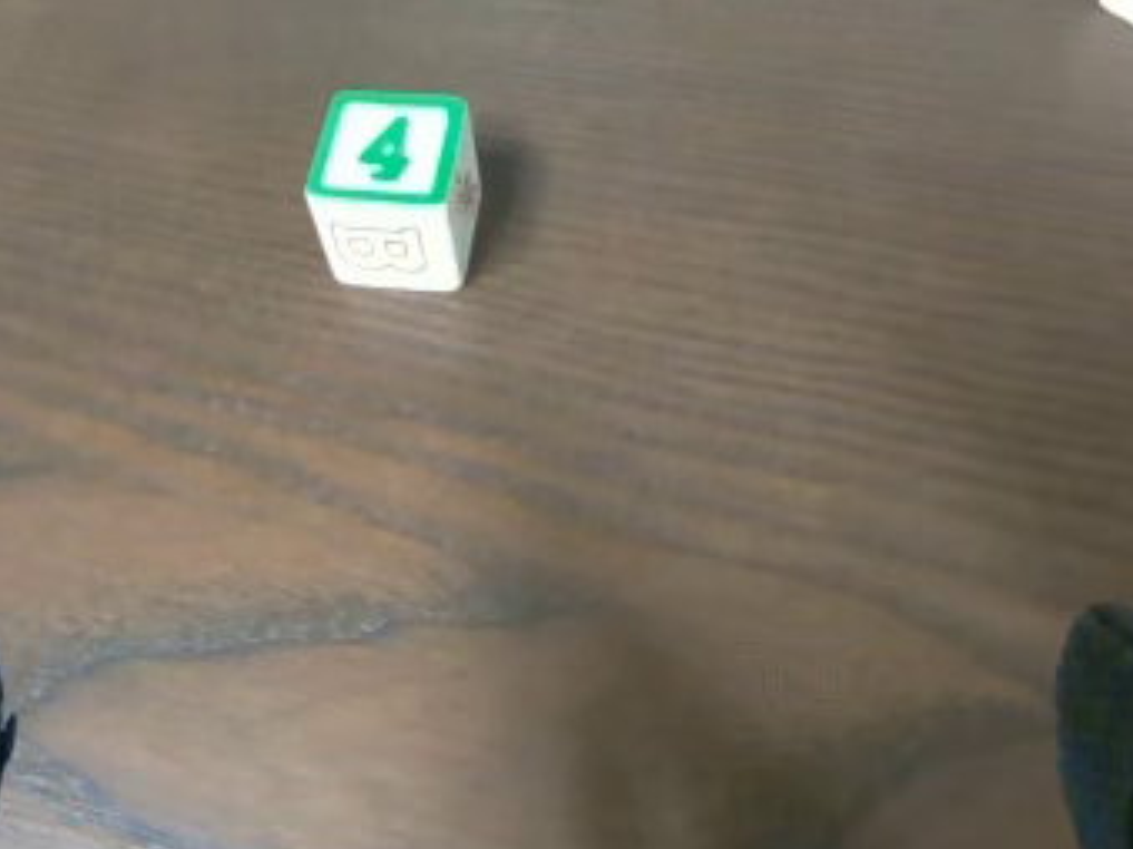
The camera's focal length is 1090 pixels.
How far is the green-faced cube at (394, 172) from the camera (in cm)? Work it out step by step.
Actual size ≈ 4.1 cm
Edges: (394, 95), (394, 285)
Size in pixels = 285 − 95 = 190 px
Distance from the camera = focal length × actual size ÷ size in pixels = 1090 × 4.1 ÷ 190 = 23.5 cm
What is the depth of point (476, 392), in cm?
22.4
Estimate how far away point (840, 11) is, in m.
0.28
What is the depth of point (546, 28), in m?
0.28
